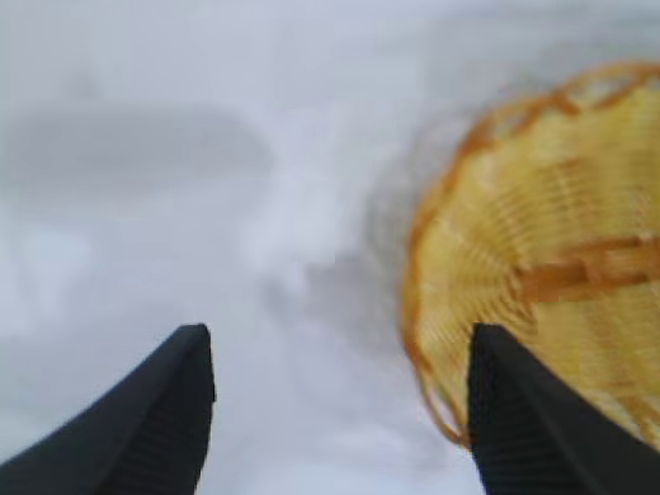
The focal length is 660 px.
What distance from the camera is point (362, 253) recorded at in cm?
21.7

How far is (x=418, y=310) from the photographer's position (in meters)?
0.194

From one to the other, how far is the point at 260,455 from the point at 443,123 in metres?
0.125

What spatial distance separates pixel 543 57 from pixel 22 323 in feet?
0.621

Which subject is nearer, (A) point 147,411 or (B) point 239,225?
(A) point 147,411

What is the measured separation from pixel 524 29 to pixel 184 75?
0.114 meters

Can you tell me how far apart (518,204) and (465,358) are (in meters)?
0.050

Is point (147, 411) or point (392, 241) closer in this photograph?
point (147, 411)

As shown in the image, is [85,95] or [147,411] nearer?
[147,411]

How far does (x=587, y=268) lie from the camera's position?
0.212m

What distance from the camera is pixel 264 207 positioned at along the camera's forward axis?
0.213 metres

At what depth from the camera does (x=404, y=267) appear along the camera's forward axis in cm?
21.9

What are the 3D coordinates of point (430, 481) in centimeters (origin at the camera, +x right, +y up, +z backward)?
(3.4, -7.9, -22.5)

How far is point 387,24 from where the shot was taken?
21.3 cm

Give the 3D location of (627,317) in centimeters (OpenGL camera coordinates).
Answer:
(9.9, -2.3, -21.8)

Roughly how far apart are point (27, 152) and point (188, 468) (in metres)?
0.135

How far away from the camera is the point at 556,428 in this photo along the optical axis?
8.6cm

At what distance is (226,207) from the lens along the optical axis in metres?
0.211

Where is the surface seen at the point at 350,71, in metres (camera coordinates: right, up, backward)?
(0.007, 0.058, -0.213)

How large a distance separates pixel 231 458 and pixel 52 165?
109 mm

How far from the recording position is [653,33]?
22.3 cm
